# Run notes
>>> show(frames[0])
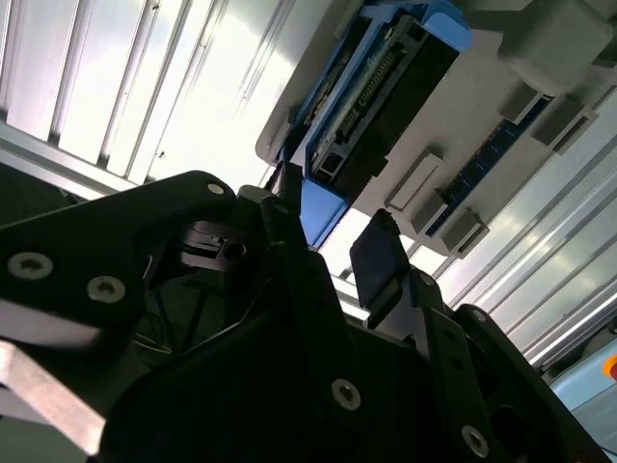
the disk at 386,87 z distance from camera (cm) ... 14
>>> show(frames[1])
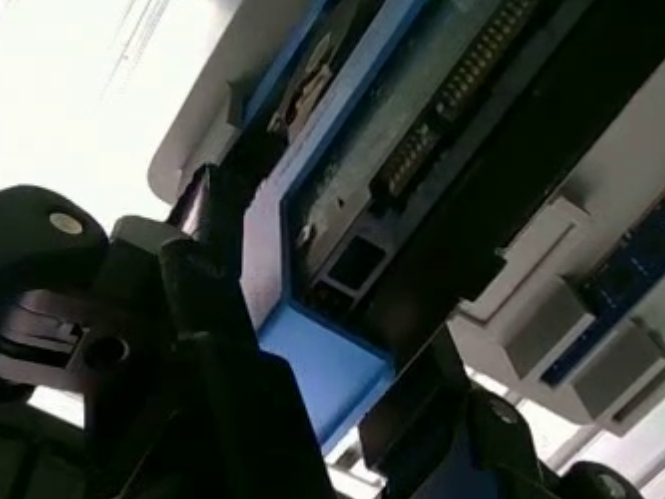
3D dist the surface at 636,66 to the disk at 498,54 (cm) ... 2
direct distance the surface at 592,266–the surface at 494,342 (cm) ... 4
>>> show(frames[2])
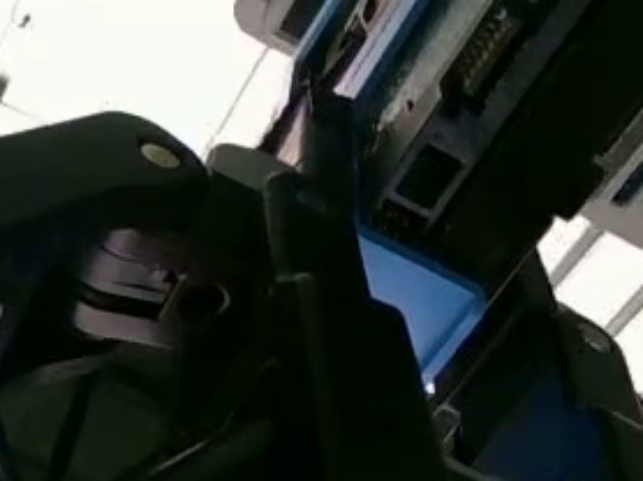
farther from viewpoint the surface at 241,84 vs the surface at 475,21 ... surface at 241,84
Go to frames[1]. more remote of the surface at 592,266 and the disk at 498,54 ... surface at 592,266
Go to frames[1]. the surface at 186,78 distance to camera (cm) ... 26
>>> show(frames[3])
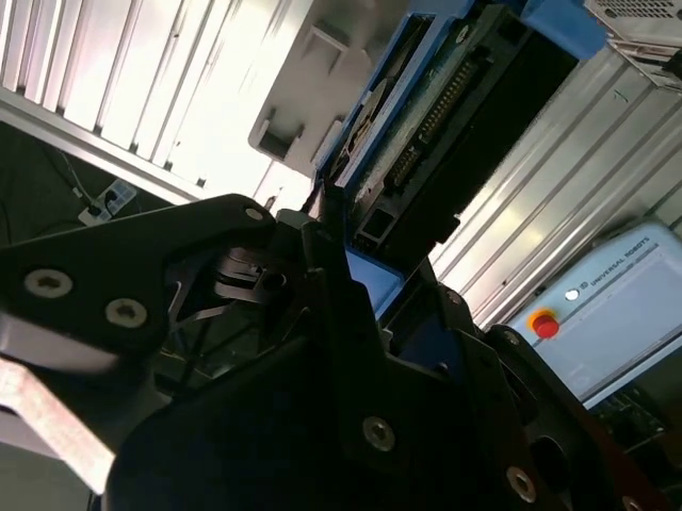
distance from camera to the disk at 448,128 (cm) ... 12
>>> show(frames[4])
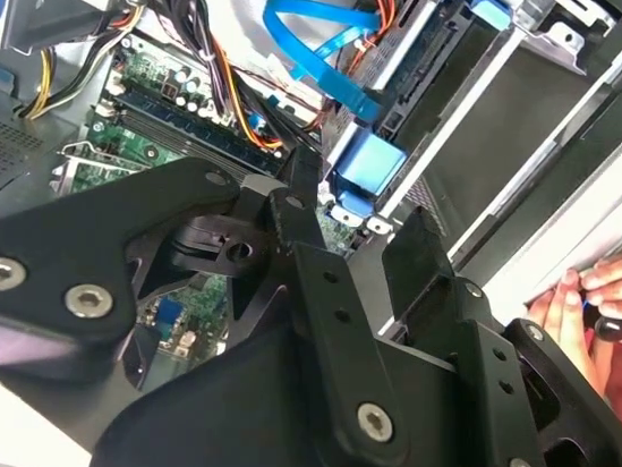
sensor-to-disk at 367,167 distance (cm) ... 22
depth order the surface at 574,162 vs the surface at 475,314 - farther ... surface at 574,162
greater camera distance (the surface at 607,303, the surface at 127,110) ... surface at 607,303
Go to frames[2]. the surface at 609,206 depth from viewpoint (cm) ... 36
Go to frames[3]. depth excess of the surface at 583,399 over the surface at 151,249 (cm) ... 54
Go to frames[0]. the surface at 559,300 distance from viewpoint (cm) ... 40
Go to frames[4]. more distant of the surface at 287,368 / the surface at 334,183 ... surface at 334,183
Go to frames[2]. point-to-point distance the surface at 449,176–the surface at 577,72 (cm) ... 2
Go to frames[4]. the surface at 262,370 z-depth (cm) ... 7
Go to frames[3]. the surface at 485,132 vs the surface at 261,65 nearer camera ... surface at 485,132
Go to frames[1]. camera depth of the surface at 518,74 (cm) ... 11
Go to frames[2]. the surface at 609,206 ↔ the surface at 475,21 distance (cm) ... 26
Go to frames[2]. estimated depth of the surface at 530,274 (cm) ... 14
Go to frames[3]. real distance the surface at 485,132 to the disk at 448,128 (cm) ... 1
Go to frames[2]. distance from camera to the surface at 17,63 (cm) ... 35
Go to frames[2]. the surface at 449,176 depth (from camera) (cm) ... 13
